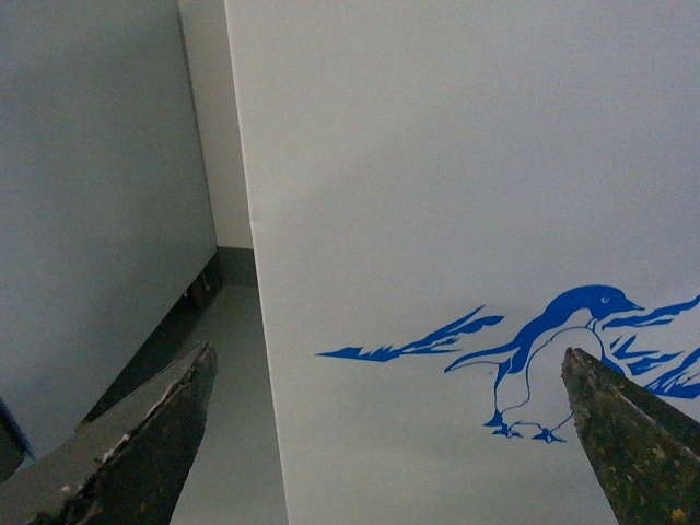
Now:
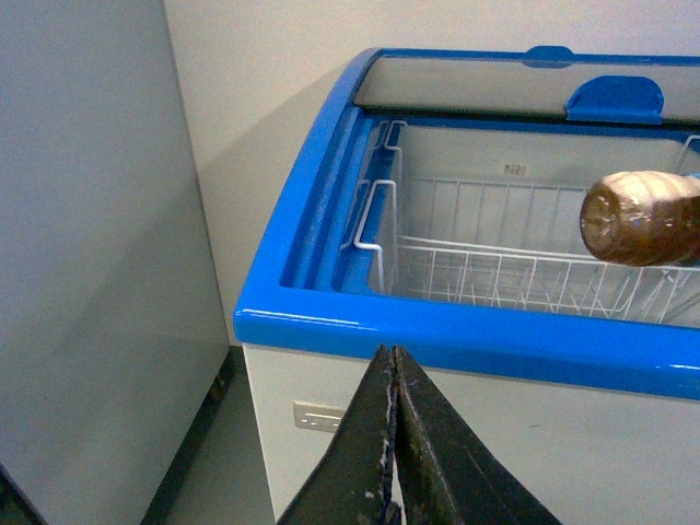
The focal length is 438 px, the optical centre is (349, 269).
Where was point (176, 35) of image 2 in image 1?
[189, 39]
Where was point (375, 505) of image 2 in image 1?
on the gripper
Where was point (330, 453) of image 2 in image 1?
on the gripper
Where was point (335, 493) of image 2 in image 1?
on the gripper
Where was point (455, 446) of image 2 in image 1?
on the gripper
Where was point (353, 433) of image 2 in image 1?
on the gripper
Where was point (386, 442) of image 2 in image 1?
on the gripper
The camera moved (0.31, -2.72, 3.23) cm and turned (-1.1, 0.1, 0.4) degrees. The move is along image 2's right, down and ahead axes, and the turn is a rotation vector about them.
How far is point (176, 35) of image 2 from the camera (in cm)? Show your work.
Match in image 1: (189, 39)
Lens distortion: small
With the camera's turn undone = (189, 39) rotated by (1.1, -0.1, -0.4) degrees = (185, 29)
Parallax in x = 185 − 176 = 9 px, too small to triangulate
Depth ≈ 70.7 cm
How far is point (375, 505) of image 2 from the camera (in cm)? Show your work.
Match in image 1: it moves with the camera, so can't triangulate
Depth ≈ 5.8 cm
